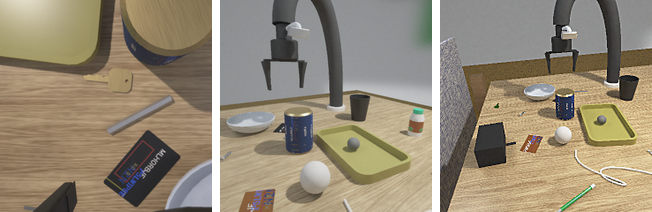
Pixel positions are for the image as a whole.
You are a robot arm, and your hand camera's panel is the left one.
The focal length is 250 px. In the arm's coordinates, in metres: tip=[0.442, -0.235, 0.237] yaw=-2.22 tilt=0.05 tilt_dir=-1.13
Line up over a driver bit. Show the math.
Driver bit: at (139, 114)
Going straight down, the gripper lands at: (144, 136)
Offset right in the image ≈ -0.005 m
Offset up in the image ≈ 0.028 m
Image right, in the arm's axes = (cos(yaw), sin(yaw)) = (cos(-2.22), sin(-2.22)) = (-0.605, -0.797)
Image up, in the arm's axes = (-sin(yaw), cos(yaw)) = (0.797, -0.605)
Move = offset right × image right + offset up × image up = -0.005 × (-0.605, -0.797) + 0.028 × (0.797, -0.605) = (0.025, -0.013) m
Target = tip + move = (0.442, -0.235) + (0.025, -0.013) = (0.467, -0.248) m
Length of the move = √(0.025² + (-0.013)²) = 0.028 m
Already lined up (within 0.02 m)? 0.028 ≥ 0.02, so no
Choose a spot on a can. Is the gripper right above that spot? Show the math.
Can: at (168, 27)
Going straight down, the gripper lands at: (144, 136)
Offset right in the image ≈ 0.015 m
Offset up in the image ≈ 0.101 m
Image right, in the arm's axes = (cos(yaw), sin(yaw)) = (cos(-2.22), sin(-2.22)) = (-0.605, -0.797)
Image up, in the arm's axes = (-sin(yaw), cos(yaw)) = (0.797, -0.605)
Move = offset right × image right + offset up × image up = 0.015 × (-0.605, -0.797) + 0.101 × (0.797, -0.605) = (0.071, -0.073) m
Target = tip + move = (0.442, -0.235) + (0.071, -0.073) = (0.513, -0.308) m
Length of the move = √(0.071² + (-0.073)²) = 0.102 m
Lined up (within 0.02 m)? 0.102 ≥ 0.02, so no
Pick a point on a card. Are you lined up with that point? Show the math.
Card: at (141, 169)
Going straight down, the gripper lands at: (144, 136)
Offset right in the image ≈ -0.005 m
Offset up in the image ≈ -0.040 m
Image right, in the arm's axes = (cos(yaw), sin(yaw)) = (cos(-2.22), sin(-2.22)) = (-0.605, -0.797)
Image up, in the arm's axes = (-sin(yaw), cos(yaw)) = (0.797, -0.605)
Move = offset right × image right + offset up × image up = -0.005 × (-0.605, -0.797) + (-0.040) × (0.797, -0.605) = (-0.029, 0.028) m
Target = tip + move = (0.442, -0.235) + (-0.029, 0.028) = (0.413, -0.207) m
Length of the move = √((-0.029)² + 0.028²) = 0.040 m
Lined up (within 0.02 m)? 0.040 ≥ 0.02, so no
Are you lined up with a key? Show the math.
Key: at (114, 79)
Going straight down, the gripper lands at: (144, 136)
Offset right in the image ≈ -0.031 m
Offset up in the image ≈ 0.068 m
Image right, in the arm's axes = (cos(yaw), sin(yaw)) = (cos(-2.22), sin(-2.22)) = (-0.605, -0.797)
Image up, in the arm's axes = (-sin(yaw), cos(yaw)) = (0.797, -0.605)
Move = offset right × image right + offset up × image up = -0.031 × (-0.605, -0.797) + 0.068 × (0.797, -0.605) = (0.073, -0.016) m
Target = tip + move = (0.442, -0.235) + (0.073, -0.016) = (0.515, -0.251) m
Length of the move = √(0.073² + (-0.016)²) = 0.075 m
Lined up (within 0.02 m)? 0.075 ≥ 0.02, so no
